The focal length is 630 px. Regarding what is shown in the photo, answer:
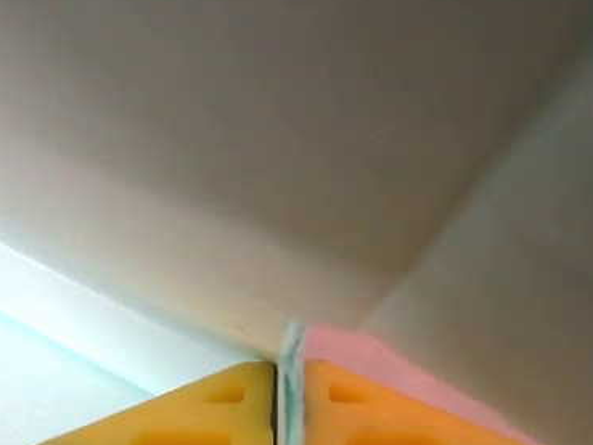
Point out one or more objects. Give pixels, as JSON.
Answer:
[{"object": "big shadowed panel", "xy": [248, 24]}]

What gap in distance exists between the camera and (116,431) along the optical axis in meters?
0.072

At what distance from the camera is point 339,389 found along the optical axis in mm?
85

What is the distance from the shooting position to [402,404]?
0.080 metres

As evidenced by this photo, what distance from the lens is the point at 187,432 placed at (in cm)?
7.3
